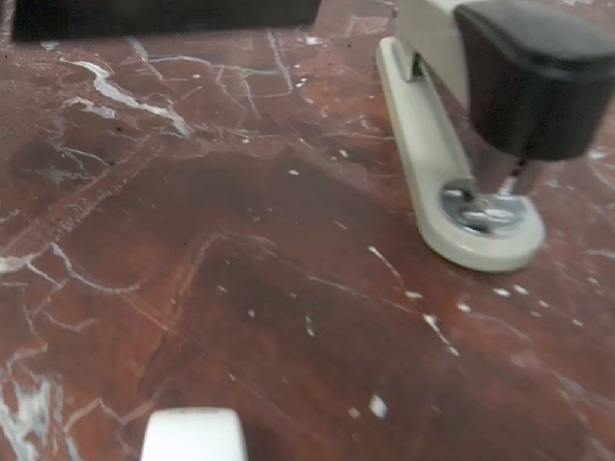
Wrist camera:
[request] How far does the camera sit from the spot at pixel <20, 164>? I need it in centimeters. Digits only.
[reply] 16.8
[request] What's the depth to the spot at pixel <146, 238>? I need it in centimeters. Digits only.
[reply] 14.7
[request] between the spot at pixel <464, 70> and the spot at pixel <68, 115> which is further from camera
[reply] spot at pixel <68, 115>
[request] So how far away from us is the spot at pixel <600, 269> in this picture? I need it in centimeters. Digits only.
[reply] 16.5
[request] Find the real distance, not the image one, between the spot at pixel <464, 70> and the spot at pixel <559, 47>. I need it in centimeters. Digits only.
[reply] 3.1
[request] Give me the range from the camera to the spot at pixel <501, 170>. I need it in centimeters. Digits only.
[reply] 14.7
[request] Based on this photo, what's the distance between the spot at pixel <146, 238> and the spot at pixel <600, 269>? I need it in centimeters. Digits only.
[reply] 15.5
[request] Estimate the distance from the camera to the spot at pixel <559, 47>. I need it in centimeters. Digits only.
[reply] 12.8
